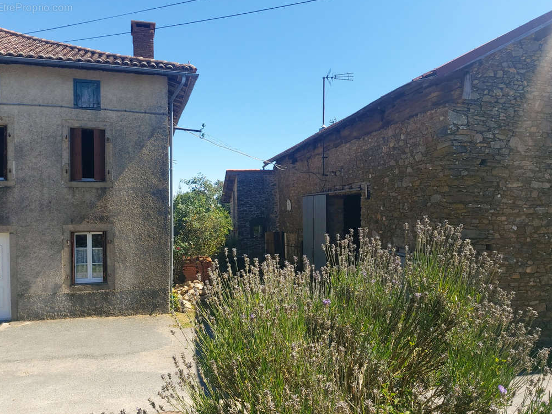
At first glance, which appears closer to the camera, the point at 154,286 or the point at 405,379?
the point at 405,379

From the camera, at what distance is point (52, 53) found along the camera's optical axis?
8.43 m

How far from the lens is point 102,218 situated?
8.68m

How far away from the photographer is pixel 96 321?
8.26 metres

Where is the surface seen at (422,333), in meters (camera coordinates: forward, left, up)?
(3.30, -1.29, -1.12)

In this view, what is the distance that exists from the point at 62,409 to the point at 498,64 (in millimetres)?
8344

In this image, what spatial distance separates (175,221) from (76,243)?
3910 mm

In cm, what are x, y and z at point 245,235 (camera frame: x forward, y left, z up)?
(1769, 145, -134)

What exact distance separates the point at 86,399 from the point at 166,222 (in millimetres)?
4969

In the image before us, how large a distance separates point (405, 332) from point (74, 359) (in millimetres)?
5482

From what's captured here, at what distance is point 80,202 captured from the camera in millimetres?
8570

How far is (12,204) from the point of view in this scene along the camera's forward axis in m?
8.18

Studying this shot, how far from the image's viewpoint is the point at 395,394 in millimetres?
3063

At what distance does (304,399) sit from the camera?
2.33 meters

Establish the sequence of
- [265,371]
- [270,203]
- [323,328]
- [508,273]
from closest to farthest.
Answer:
[265,371]
[323,328]
[508,273]
[270,203]

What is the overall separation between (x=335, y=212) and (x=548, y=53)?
610 centimetres

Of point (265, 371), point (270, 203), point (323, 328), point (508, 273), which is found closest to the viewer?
point (265, 371)

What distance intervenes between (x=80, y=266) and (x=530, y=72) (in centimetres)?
1004

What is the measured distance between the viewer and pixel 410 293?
11.7ft

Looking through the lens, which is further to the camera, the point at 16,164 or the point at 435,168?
the point at 16,164

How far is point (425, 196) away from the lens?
6.83 m

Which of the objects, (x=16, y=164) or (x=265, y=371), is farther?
(x=16, y=164)

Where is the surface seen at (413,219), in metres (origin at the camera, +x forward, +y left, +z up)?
(7.18, -2.65, -0.23)
